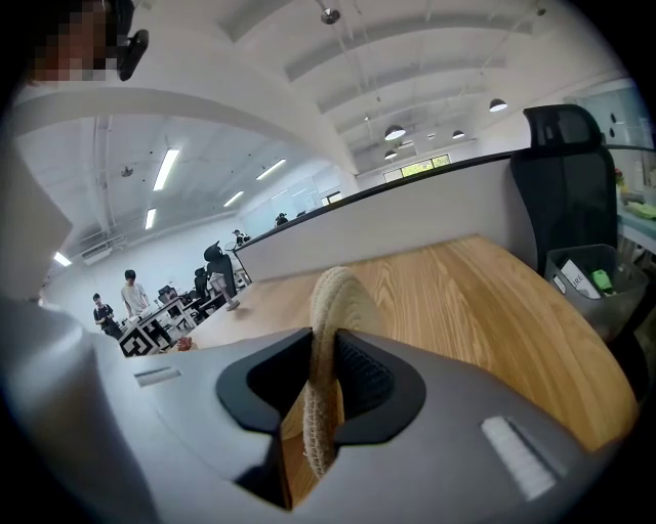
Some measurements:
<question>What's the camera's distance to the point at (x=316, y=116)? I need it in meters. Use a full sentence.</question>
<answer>The distance between the lens and the point at (x=316, y=116) is 2.84 m.</answer>
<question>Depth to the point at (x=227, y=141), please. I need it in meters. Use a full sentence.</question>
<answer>The point at (x=227, y=141) sits 2.88 m from the camera.</answer>
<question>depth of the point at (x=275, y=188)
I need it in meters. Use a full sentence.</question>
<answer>The point at (x=275, y=188) lies at roughly 5.35 m from the camera.</answer>
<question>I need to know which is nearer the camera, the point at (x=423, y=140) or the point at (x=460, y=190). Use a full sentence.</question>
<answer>Looking at the point at (x=423, y=140) and the point at (x=460, y=190), what sits nearer the lens is the point at (x=460, y=190).</answer>
